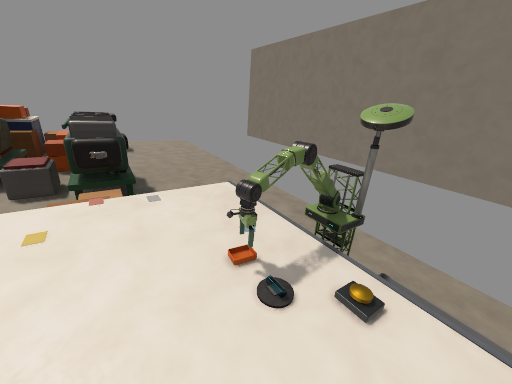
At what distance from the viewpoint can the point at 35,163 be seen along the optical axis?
141.65 inches

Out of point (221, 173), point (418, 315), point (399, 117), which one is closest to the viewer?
point (418, 315)

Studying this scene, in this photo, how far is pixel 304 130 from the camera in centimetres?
907.3

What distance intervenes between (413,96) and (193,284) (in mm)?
7104

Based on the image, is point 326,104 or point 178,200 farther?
point 326,104

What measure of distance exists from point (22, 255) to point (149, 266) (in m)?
0.620

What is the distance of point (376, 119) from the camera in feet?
4.787

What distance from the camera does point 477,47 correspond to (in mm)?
4720

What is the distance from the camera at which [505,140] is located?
4.590 metres

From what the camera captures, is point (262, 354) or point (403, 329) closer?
point (262, 354)

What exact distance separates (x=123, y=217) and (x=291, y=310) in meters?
1.211

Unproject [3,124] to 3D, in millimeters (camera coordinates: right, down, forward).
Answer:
(-5086, -1360, 4508)

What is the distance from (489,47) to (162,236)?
7028 millimetres

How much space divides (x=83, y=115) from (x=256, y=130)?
352.87 inches

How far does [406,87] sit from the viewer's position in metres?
5.897

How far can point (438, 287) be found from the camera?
2331 millimetres

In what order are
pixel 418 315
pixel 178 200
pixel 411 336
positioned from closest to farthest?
pixel 411 336, pixel 418 315, pixel 178 200

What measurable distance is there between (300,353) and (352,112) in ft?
25.623

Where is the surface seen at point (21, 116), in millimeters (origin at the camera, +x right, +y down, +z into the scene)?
(-5686, -1831, 5427)

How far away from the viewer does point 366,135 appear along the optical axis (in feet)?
22.905

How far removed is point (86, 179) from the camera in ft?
11.747

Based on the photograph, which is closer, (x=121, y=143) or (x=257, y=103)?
(x=121, y=143)

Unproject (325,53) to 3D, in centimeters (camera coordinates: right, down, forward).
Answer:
(240.4, -479.1, 774.3)
